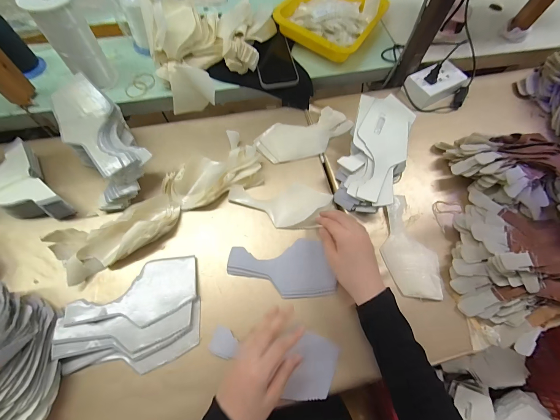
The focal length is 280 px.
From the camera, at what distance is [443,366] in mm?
674

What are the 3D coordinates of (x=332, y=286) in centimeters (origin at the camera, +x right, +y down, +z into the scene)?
(8.4, 12.1, 44.1)

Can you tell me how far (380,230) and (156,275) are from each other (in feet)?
1.241

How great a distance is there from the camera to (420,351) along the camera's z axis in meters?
0.369

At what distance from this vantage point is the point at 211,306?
43.2 cm

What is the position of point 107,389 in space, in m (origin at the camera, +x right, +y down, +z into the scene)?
(-0.235, 0.245, 0.382)

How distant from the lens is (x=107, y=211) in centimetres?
48.1

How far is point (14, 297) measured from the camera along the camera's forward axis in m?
0.395

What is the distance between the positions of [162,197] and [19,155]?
229 millimetres

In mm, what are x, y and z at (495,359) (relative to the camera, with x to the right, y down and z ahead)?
(522, 362, 670)

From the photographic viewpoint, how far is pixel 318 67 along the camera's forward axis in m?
0.616

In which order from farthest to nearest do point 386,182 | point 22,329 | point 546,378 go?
point 546,378, point 386,182, point 22,329

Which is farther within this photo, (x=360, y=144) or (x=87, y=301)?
(x=360, y=144)

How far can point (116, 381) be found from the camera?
38.5 cm

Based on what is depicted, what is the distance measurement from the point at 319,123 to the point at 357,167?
0.485 ft

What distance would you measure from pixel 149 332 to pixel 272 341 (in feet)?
0.618

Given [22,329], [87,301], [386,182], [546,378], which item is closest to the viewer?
[22,329]

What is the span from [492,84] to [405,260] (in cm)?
52.6

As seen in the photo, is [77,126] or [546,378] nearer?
[77,126]

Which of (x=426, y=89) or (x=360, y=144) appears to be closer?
(x=360, y=144)

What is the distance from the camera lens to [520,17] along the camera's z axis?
0.642 metres

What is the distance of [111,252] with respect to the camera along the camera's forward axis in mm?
444

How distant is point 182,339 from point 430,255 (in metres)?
0.417
